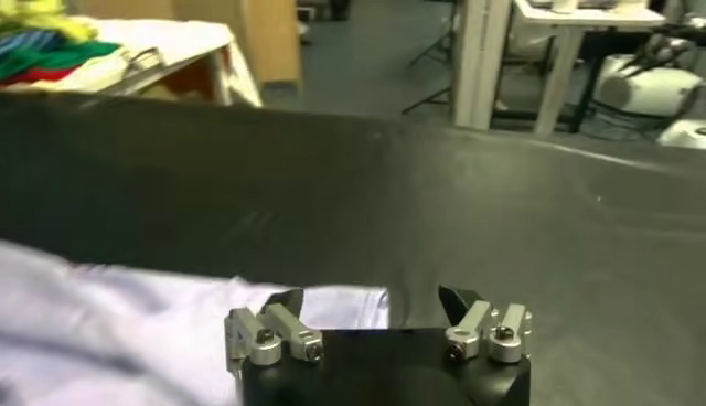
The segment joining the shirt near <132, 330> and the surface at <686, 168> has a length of 0.6 metres.
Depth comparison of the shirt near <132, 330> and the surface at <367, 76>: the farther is the surface at <367, 76>.
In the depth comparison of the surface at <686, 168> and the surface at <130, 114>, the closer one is the surface at <686, 168>.
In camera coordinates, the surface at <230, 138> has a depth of 0.5 metres.
